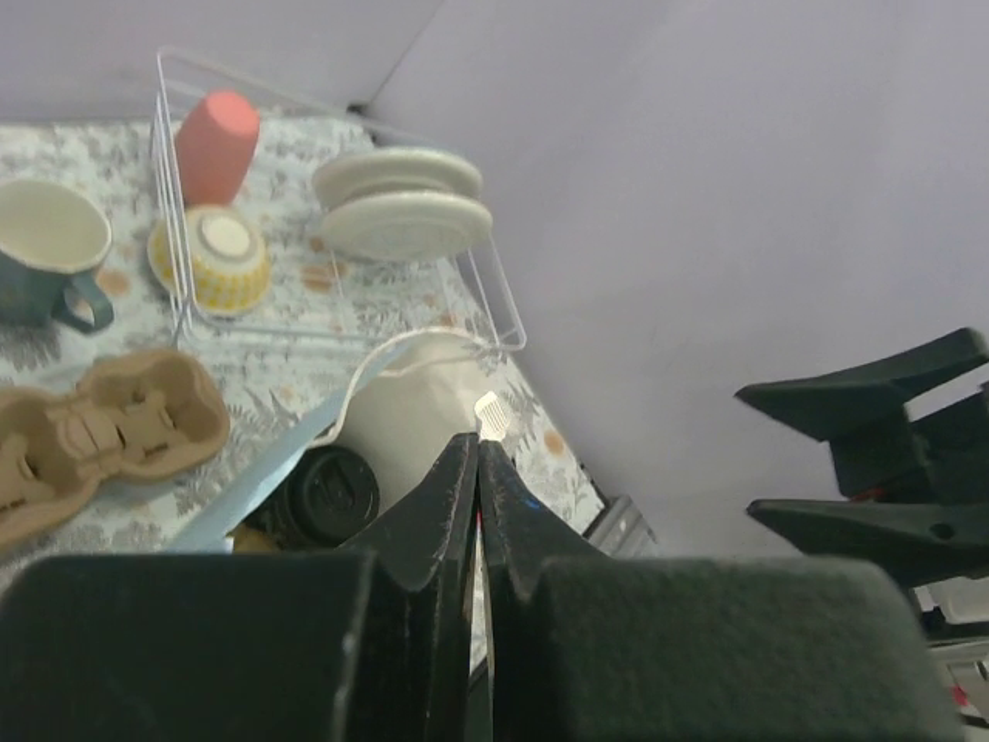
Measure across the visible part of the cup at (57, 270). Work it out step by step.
Physical size ≈ 10.5 cm
Endpoints: (57, 183), (57, 319)
Size in the image = 319 − 183 = 136 px
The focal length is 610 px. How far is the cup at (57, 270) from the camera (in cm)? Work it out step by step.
Distance from the camera = focal length × physical size ÷ size in the image = 610 × 10.5 ÷ 136 = 47.1 cm
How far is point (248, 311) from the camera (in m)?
0.66
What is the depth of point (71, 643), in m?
0.03
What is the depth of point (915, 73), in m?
0.59
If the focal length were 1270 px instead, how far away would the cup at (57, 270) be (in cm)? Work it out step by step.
Distance from the camera = focal length × physical size ÷ size in the image = 1270 × 10.5 ÷ 136 = 98.1 cm
